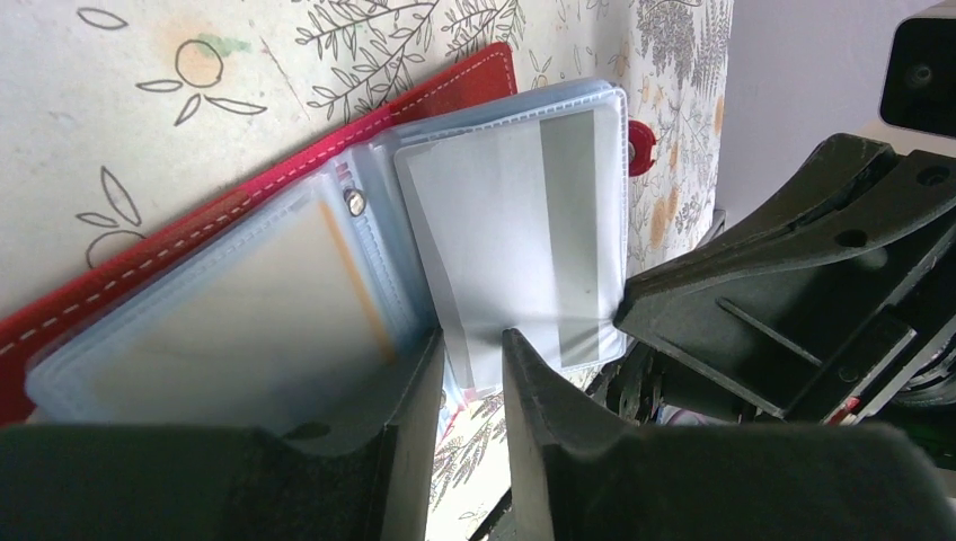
If a person has spotted the white-grey card at pixel (507, 237), is looking rightward in the picture the right advice for finding the pale card at pixel (259, 306)?
=> no
If a tape measure were stretched from the white-grey card at pixel (507, 237) to the pale card at pixel (259, 306), which way would it unroll in the image, left or right?
=> left
